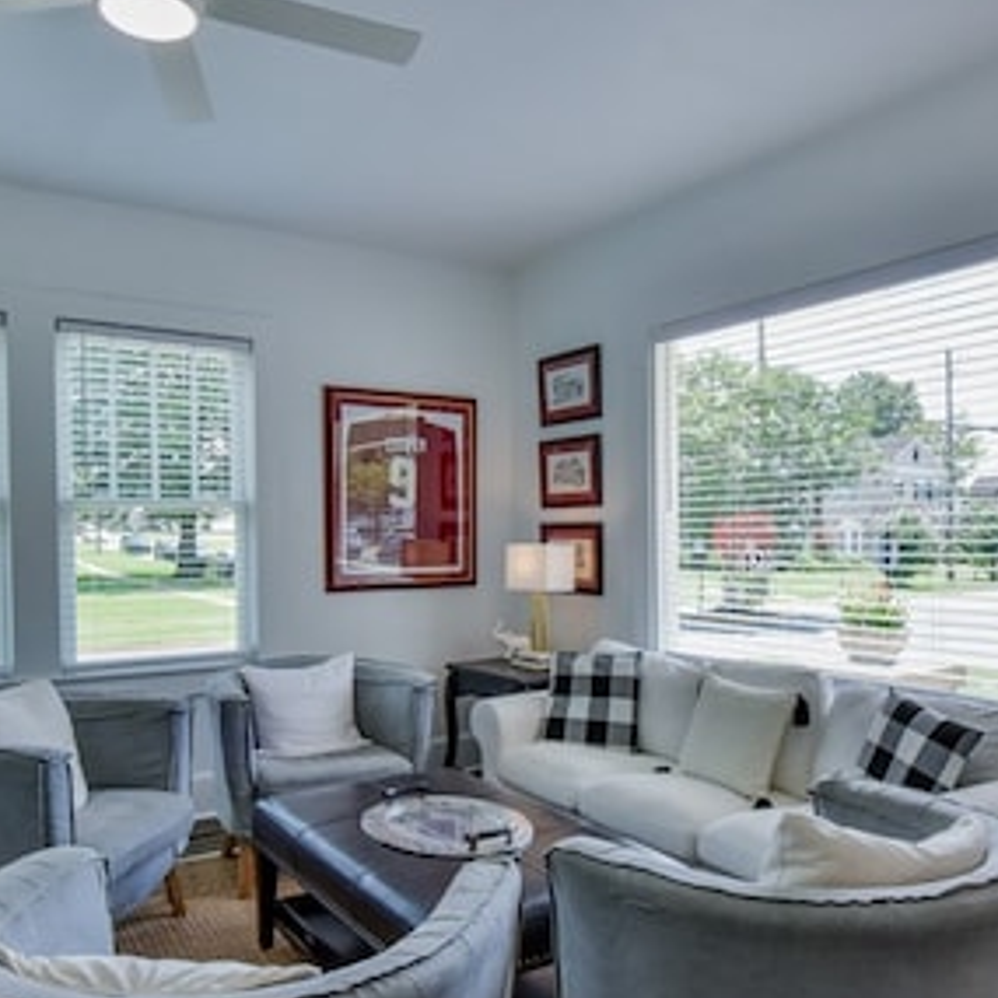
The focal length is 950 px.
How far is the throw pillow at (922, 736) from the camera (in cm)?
275.2
